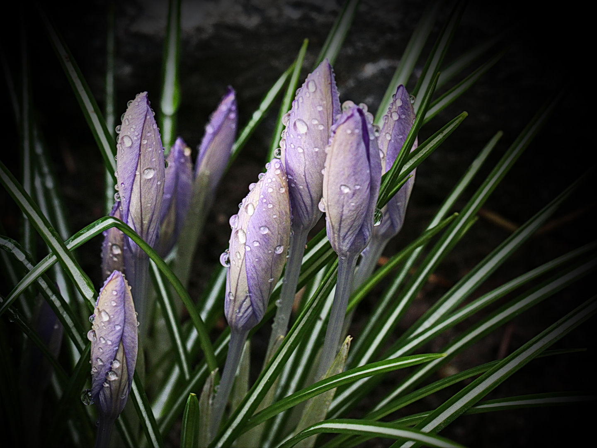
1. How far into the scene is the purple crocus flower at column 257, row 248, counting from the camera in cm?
I'd estimate 14.4 centimetres.
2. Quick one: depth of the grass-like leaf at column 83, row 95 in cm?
Around 17.8 centimetres.
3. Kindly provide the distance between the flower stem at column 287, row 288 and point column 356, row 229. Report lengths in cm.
Somewhere around 2.7 centimetres.
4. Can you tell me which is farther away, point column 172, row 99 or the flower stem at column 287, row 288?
Farther: point column 172, row 99
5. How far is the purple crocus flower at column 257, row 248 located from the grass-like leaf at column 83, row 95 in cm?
It's about 6.8 centimetres.
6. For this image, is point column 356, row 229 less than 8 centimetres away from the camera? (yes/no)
No.
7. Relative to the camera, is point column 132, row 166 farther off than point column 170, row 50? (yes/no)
No.
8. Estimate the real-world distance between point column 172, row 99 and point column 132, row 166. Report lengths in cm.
roughly 6.4 centimetres
